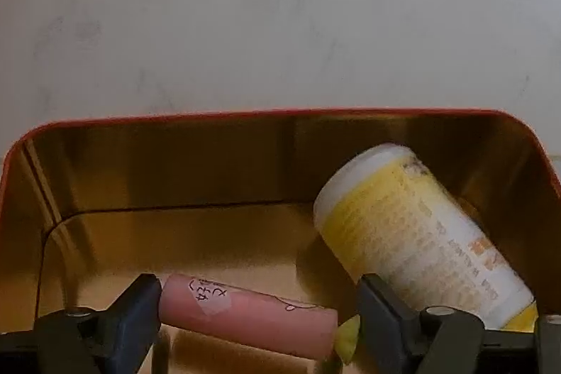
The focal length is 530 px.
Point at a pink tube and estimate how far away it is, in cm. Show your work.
Position in the image: (262, 321)
Edge pixels: (241, 343), (253, 291)
Size in pixels = √((253 - 241)² + (343 - 291)²) = 53 px
Physical size ≈ 1.5 cm
Depth = focal length × physical size / size in pixels = 530 × 1.5 / 53 = 15.0 cm
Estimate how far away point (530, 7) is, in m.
0.349
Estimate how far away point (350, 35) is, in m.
0.303
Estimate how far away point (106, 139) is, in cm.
16.9
